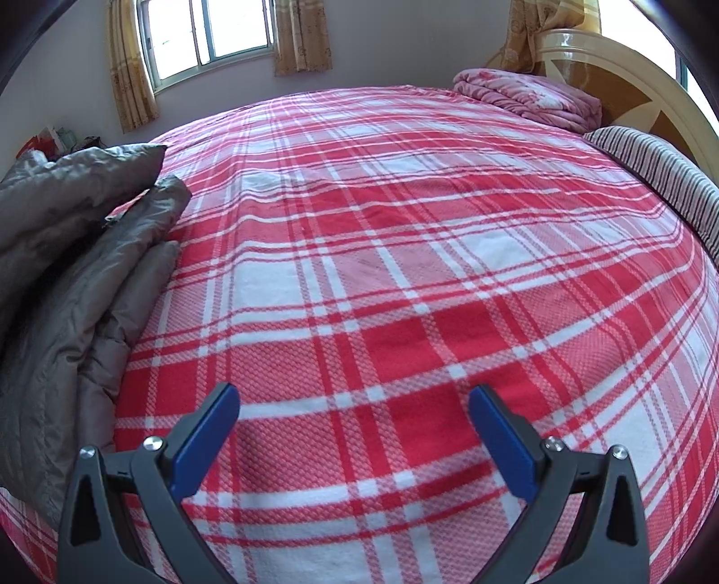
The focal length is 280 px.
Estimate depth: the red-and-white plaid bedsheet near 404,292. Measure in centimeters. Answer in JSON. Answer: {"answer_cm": 16.0}
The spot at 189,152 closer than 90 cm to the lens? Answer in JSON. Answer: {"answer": true}
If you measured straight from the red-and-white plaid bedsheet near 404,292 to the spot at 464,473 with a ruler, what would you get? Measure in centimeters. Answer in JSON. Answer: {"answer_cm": 10.4}
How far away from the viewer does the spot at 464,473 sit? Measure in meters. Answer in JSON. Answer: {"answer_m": 0.092}
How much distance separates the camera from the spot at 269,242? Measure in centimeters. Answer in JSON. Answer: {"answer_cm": 20.3}
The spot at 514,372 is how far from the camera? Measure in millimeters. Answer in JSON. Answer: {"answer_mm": 117}
